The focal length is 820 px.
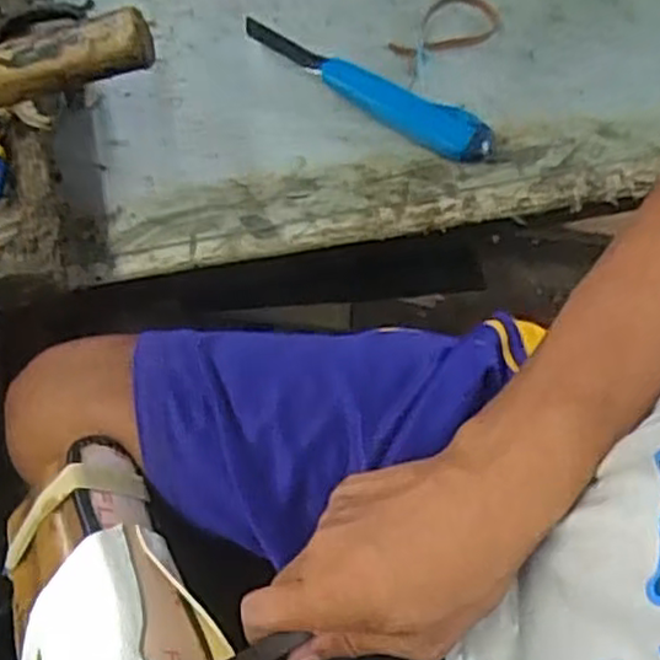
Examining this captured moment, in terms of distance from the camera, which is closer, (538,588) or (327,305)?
(538,588)

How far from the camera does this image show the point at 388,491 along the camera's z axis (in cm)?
39.9

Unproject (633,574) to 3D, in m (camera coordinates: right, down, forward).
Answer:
(0.119, 0.098, 0.330)

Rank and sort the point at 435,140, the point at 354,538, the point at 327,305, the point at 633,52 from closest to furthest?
the point at 354,538, the point at 435,140, the point at 633,52, the point at 327,305

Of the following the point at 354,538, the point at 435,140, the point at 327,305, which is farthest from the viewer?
the point at 327,305

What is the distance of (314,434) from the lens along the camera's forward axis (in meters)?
0.49

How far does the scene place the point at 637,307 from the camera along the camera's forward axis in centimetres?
40.1

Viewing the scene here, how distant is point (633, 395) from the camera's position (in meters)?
0.38

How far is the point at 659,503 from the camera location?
336mm

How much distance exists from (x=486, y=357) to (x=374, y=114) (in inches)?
10.45

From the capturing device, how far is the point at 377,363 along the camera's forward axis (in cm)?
53.0

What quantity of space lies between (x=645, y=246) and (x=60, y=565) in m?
0.34

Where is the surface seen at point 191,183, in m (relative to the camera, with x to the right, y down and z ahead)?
(-0.109, -0.110, 0.647)

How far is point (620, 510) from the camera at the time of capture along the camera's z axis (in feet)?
1.17

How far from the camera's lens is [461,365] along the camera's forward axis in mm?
512

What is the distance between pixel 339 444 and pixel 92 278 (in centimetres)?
23.9

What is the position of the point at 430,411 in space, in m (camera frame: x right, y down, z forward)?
(0.059, 0.050, 0.500)

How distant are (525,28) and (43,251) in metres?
0.46

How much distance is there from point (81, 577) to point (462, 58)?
1.725 ft

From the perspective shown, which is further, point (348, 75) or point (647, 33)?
point (647, 33)

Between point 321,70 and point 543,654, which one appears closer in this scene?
point 543,654

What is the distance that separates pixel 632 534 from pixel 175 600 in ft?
0.78

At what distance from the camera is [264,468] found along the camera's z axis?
1.588ft
